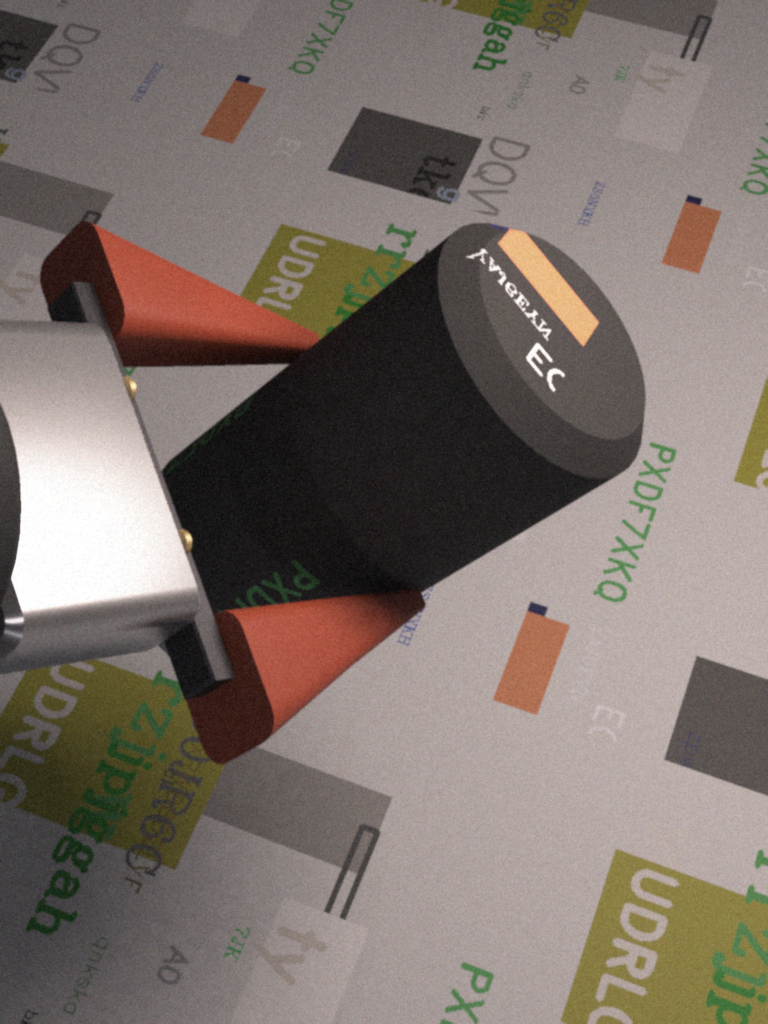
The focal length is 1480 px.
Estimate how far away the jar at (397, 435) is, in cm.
32.8
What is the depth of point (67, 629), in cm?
25.9
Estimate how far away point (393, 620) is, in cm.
32.5
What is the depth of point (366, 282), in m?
0.59
